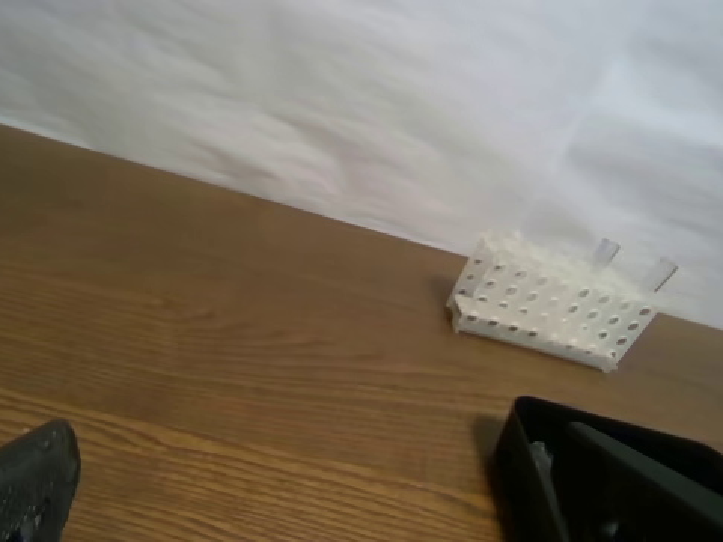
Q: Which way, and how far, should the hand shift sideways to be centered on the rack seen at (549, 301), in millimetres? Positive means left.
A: -209
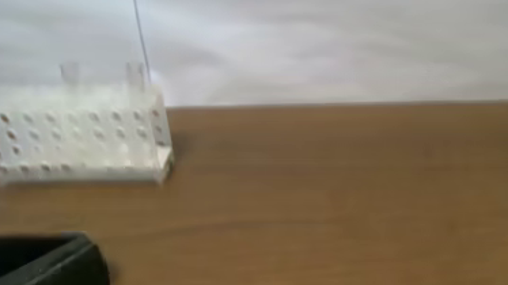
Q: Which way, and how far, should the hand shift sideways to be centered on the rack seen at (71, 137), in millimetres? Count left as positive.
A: +263
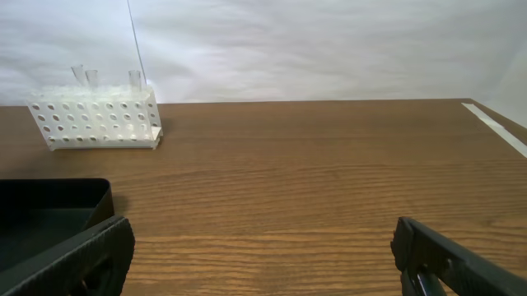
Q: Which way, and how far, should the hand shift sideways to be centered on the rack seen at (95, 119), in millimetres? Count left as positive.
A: +276
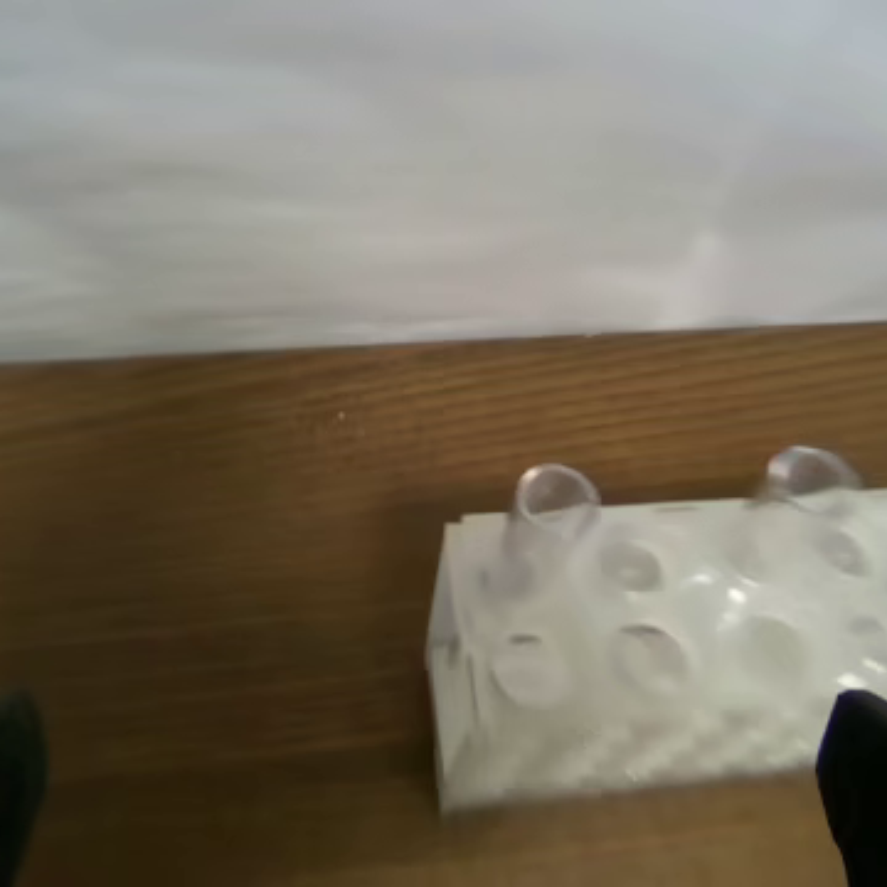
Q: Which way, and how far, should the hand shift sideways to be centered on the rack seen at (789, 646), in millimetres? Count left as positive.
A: -84
